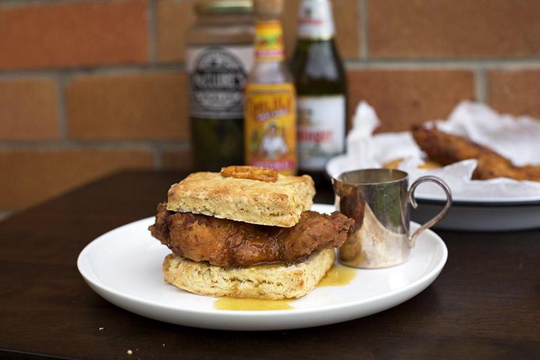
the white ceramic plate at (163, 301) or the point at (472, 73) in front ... the white ceramic plate at (163, 301)
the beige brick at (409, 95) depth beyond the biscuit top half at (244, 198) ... 393 mm
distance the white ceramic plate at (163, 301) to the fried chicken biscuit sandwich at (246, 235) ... 66 mm
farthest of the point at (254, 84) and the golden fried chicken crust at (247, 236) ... the point at (254, 84)
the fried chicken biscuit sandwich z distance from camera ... 558 mm
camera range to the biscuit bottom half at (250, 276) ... 544 mm
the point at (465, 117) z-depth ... 890 mm
